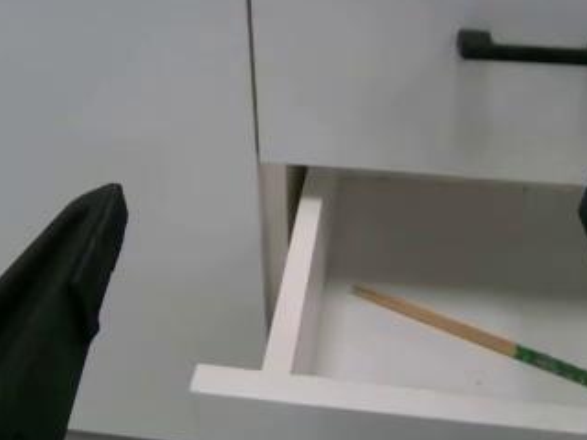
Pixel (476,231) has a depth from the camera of 639 millimetres.
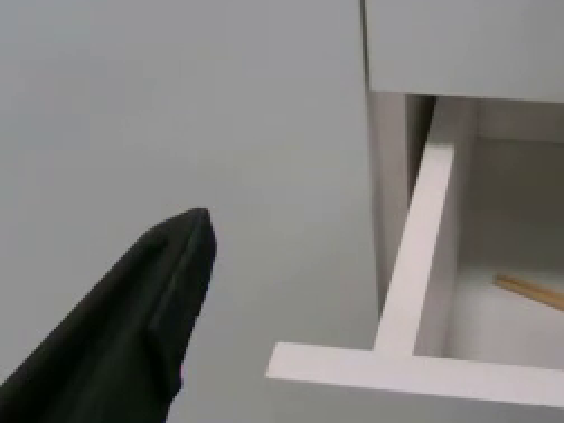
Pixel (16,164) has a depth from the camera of 516 millimetres.
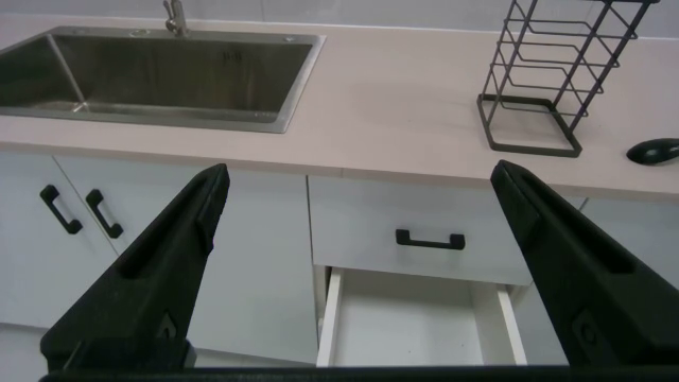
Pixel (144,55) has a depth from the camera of 842 millimetres.
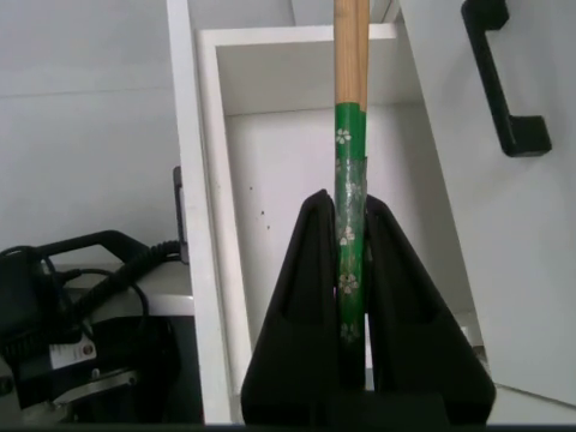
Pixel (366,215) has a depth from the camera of 107 millimetres.
